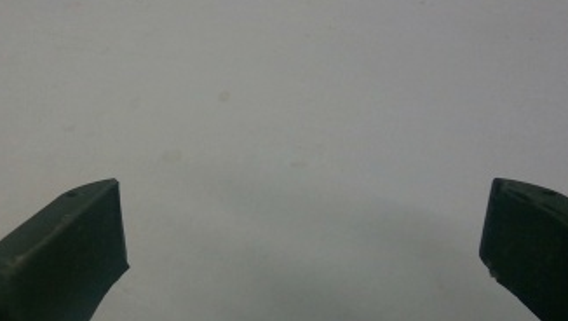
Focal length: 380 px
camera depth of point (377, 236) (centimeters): 14.3
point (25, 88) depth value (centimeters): 21.2
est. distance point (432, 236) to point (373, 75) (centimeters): 9.2
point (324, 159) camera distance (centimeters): 16.6
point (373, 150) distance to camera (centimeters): 16.8
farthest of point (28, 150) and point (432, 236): point (28, 150)
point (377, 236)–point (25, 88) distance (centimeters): 21.0
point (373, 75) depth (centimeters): 19.8
